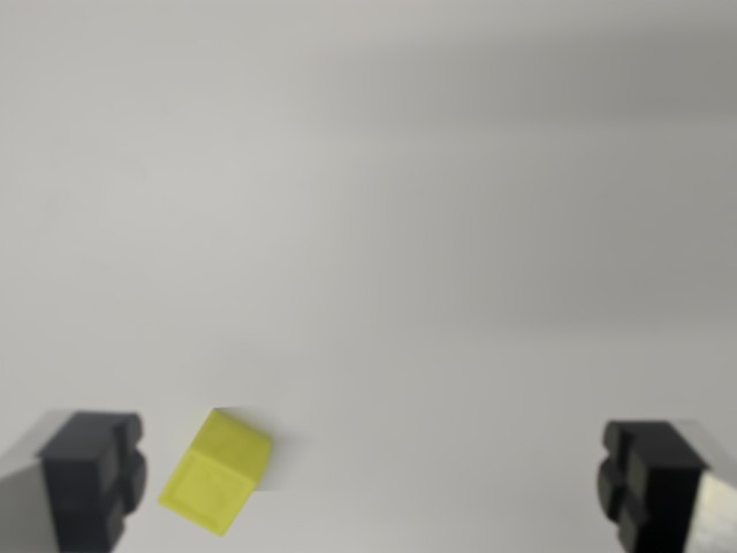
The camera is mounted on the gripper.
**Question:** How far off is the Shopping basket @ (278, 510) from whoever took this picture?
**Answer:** I can't tell, because I don't see any Shopping basket.

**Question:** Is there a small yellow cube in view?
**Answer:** Yes.

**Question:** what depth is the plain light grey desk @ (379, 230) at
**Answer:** About 41.7 cm.

